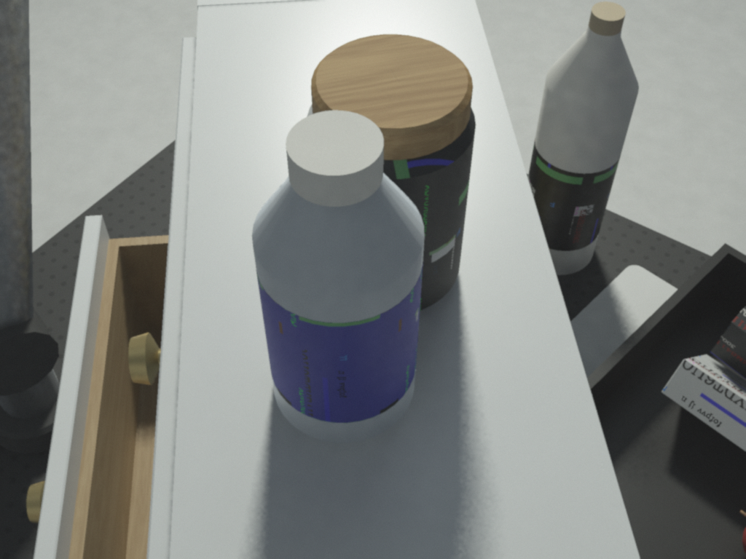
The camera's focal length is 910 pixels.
nearer the camera, point <324, 145> or the bottle at <582, 137>	point <324, 145>
point <525, 257> compared to point <707, 412>, nearer	point <525, 257>
depth at point <235, 488>	35 centimeters
range to point <656, 334>	90 centimeters
real distance point <707, 412> to the bottle at <582, 137>	28 centimeters
est. distance point <235, 488> to point <528, 92>	235 centimeters
point <528, 92> camera distance	257 centimeters
depth to point <22, 433>	85 centimeters
